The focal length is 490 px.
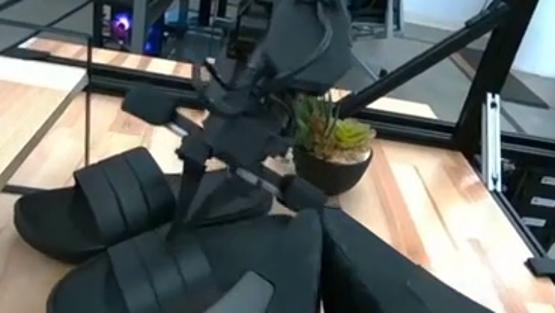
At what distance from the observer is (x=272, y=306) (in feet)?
0.208

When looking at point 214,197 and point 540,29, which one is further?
point 540,29

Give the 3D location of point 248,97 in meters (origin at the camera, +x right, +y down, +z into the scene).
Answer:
(-0.022, -0.046, 0.380)

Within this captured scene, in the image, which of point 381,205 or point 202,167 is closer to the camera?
point 202,167

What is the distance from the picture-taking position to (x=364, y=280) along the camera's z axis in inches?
2.84

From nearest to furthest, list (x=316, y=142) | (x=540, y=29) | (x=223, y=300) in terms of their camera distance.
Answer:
1. (x=223, y=300)
2. (x=316, y=142)
3. (x=540, y=29)

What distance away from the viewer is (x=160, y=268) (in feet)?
1.266

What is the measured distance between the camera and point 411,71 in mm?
761

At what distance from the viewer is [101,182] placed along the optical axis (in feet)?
1.514

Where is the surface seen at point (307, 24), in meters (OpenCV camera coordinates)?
(0.022, -0.095, 0.351)

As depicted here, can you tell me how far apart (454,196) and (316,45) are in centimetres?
43.2

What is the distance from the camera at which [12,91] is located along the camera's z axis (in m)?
0.392

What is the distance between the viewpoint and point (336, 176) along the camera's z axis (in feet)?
1.969

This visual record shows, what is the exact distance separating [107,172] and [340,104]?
0.415 meters

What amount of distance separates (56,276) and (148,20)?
1903 mm

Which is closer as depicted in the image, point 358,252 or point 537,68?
point 358,252

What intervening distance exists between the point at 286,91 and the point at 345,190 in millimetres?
282

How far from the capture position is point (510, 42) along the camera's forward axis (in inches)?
29.07

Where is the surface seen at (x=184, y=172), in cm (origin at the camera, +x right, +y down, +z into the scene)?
(-7.8, 1.3, 41.1)

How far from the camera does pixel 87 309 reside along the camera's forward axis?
368 millimetres

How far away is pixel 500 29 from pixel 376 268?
0.766 metres

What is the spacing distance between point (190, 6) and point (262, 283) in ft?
10.758

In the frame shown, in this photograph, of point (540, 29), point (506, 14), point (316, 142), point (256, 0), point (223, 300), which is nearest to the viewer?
point (223, 300)
